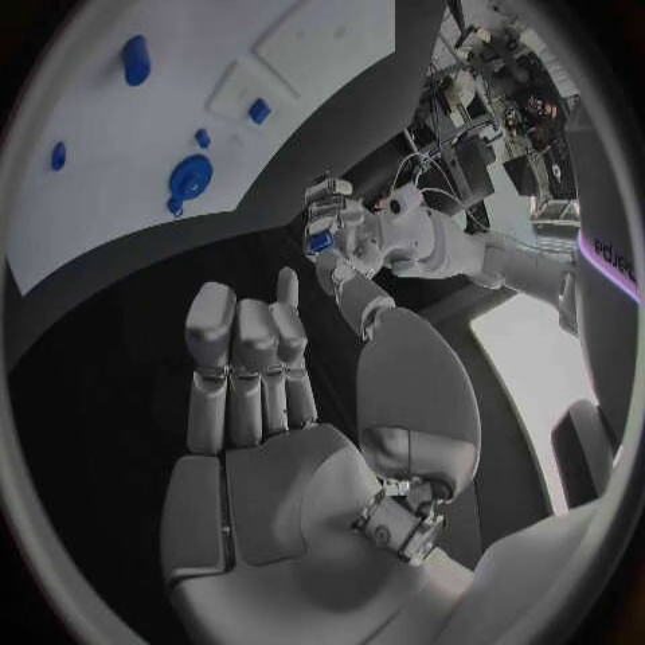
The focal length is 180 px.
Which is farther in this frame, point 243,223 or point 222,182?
point 243,223

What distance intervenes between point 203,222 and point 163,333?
0.618 feet

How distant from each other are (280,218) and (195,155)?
48.9 centimetres

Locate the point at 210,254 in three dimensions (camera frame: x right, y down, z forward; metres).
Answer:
(-0.269, -0.135, 0.397)

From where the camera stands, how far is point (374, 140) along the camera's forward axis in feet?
1.440

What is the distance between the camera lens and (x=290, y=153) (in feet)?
0.978

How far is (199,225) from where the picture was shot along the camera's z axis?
29.0 centimetres

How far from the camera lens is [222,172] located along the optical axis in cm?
21.3

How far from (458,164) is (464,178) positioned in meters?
0.078

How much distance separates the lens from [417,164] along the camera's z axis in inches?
37.58

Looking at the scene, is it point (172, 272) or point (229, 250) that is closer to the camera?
point (172, 272)

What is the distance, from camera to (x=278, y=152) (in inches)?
10.62

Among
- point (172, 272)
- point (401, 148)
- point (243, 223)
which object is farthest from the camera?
point (401, 148)

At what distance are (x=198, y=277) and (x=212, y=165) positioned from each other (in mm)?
231

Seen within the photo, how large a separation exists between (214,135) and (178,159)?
0.154 ft

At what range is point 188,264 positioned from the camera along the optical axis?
0.335 m

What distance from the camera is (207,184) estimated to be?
0.193 m

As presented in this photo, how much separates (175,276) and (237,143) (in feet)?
0.821

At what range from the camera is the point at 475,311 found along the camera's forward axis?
6.763 ft

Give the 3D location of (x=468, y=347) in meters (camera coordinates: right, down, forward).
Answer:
(1.955, 0.269, 1.860)

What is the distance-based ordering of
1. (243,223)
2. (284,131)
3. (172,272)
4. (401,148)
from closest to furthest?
(284,131), (172,272), (243,223), (401,148)

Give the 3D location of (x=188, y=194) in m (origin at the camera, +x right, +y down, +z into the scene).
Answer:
(-0.165, -0.131, 0.175)
